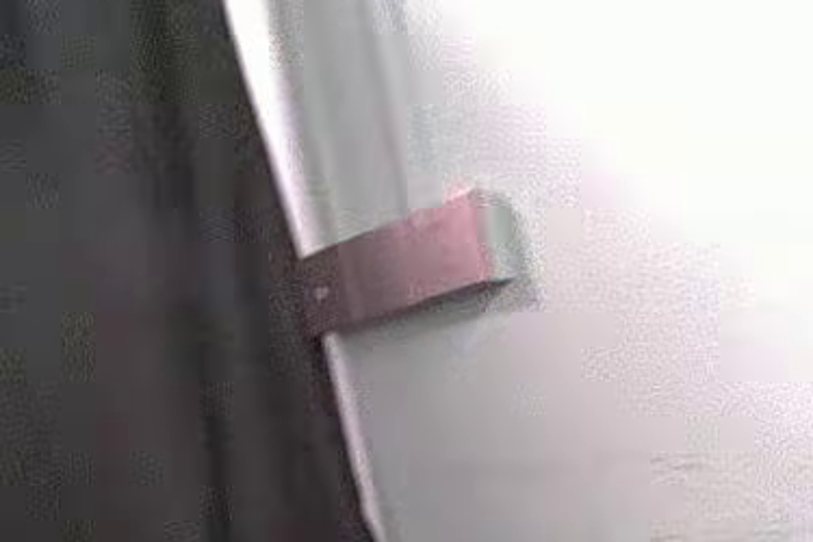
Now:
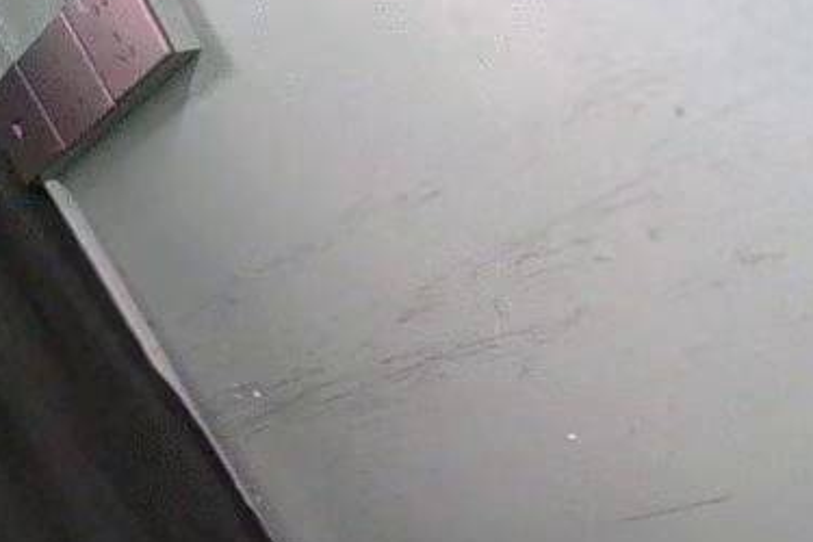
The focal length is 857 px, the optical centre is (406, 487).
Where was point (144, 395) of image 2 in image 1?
[350, 539]
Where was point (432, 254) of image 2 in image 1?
[671, 514]
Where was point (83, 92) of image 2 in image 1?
[393, 282]
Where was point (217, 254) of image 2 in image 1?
[462, 443]
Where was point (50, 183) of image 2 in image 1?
[330, 338]
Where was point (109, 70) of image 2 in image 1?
[424, 273]
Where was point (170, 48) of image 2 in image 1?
[488, 274]
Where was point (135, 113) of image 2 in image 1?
[431, 307]
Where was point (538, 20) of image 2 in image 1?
out of view
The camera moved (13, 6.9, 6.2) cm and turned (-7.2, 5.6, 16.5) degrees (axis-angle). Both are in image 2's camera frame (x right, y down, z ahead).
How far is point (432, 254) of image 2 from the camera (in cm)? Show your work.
Match in image 1: (671, 514)
Lens distortion: small
With the camera's turn undone = (671, 514) rotated by (7.2, -5.6, -16.5) degrees = (566, 345)
Shift in x = 566 - 432 = 134 px
Pixels from centre = 566 - 406 = 160 px
Depth = (focal length * move right - pixels from centre * move ahead) / shift = (857 * 13 - 160 * 6.2) / 134 = (11141 - 992) / 134 = 10149 / 134 = 75.7 cm
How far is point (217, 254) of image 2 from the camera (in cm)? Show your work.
Match in image 1: (462, 443)
Lens distortion: small
With the camera's turn undone = (462, 443) rotated by (7.2, -5.6, -16.5) degrees = (349, 333)
Shift in x = 349 - 217 = 132 px
Pixels from centre = 349 - 406 = -57 px
Depth = (focal length * move right - pixels from centre * move ahead) / shift = (857 * 13 - (-57) * 6.2) / 132 = (11141 - (-353.4)) / 132 = 11494.4 / 132 = 87.1 cm
